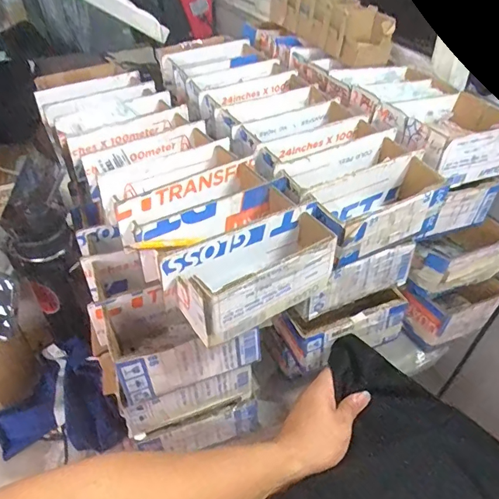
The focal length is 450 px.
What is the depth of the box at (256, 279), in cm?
46.4
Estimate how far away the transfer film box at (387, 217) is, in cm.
54.7
